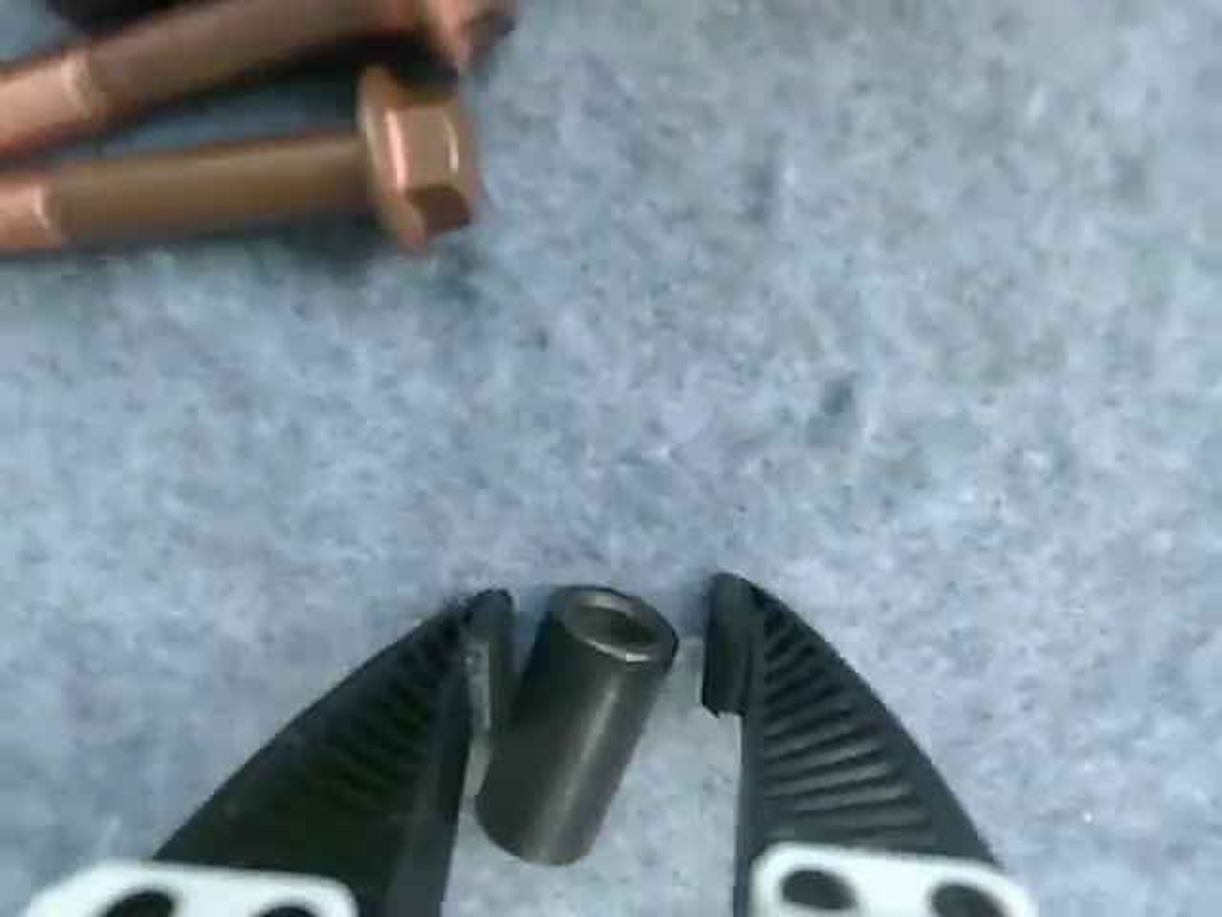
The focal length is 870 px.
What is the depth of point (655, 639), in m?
0.11
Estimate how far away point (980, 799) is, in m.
0.13
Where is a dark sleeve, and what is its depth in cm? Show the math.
Position in the image: (571, 736)
Opposite edges: (514, 853), (625, 595)
Span in pixels = √((625 - 514)² + (853 - 595)²) = 281 px
Real span ≈ 3.5 cm
Distance from the camera = focal length × real span / span in pixels = 870 × 3.5 / 281 = 10.8 cm
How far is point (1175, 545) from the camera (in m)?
0.12
